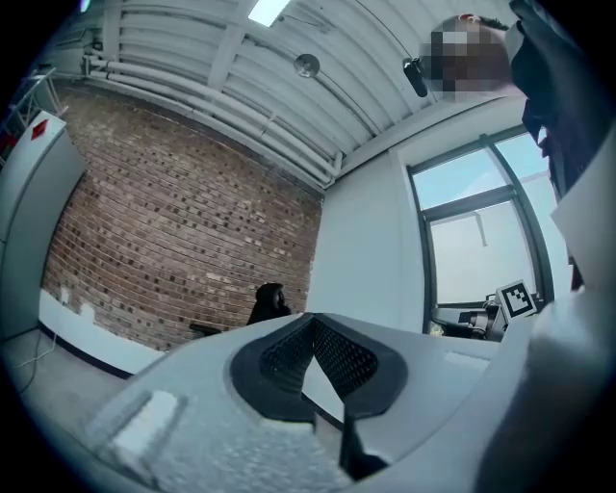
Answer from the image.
Is the camera more than 2 feet away from the surface at (358, 265)? (yes/no)
Answer: Yes.
Which sits further from the lens, the surface at (302, 231) or the surface at (276, 238)?
Answer: The surface at (302, 231).
how far away is the surface at (355, 240) from the camera in this shot
A rough figure will do.
Answer: About 4 feet.
